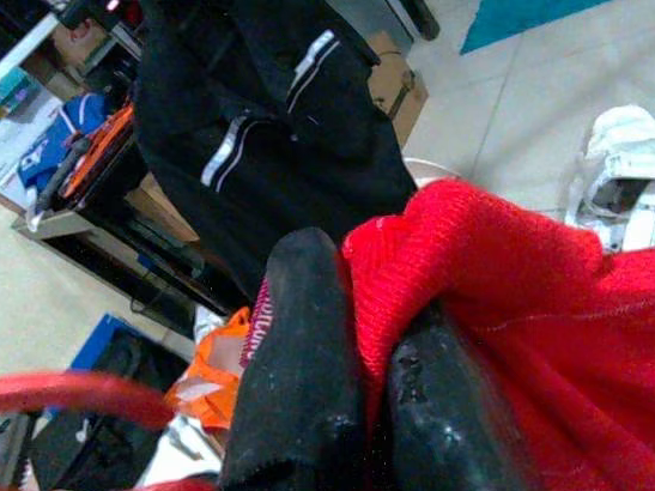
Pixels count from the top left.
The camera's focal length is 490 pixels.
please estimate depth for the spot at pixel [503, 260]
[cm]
It's roughly 7.7 cm from the lens.

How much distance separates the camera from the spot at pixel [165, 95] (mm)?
I'd estimate 561 mm.

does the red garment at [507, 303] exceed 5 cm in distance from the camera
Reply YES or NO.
YES

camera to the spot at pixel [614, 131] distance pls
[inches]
Approximately 40.3 in.

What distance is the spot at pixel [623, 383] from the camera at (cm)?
The depth is 9.7 cm.

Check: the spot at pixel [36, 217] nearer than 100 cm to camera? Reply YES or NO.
NO

